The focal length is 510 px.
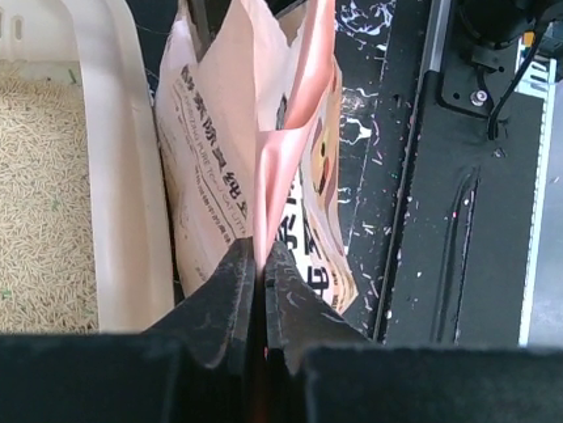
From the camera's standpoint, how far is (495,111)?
18.22 inches

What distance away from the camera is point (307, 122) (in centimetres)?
13.2

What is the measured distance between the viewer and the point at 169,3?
426mm

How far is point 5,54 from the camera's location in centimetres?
31.9

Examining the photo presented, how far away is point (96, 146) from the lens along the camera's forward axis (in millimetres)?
270

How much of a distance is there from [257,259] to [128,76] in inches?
9.34

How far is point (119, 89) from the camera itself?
0.301m

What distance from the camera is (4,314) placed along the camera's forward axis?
1.152 ft

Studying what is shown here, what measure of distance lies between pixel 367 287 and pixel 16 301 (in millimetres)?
274

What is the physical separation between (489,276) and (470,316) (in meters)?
0.038

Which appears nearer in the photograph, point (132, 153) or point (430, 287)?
point (132, 153)

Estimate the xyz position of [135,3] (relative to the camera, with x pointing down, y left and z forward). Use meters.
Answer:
(-0.177, 0.124, 0.420)

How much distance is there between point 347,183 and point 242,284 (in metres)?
0.345

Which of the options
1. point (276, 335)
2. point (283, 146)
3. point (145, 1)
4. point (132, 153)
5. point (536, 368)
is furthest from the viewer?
point (145, 1)

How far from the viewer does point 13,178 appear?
1.199ft

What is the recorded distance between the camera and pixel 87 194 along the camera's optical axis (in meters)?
0.382

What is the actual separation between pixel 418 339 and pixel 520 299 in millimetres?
102

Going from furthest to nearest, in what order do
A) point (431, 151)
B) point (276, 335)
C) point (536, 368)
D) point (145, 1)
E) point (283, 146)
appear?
point (431, 151) > point (145, 1) > point (283, 146) > point (276, 335) > point (536, 368)

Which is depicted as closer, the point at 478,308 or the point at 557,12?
the point at 557,12

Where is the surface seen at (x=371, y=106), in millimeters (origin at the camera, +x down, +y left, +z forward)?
(-93, -79, 453)

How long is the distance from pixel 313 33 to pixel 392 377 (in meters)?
0.105

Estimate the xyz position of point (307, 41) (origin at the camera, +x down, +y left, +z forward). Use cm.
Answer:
(-4.2, -0.6, 12.5)

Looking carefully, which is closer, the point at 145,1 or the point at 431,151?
the point at 145,1
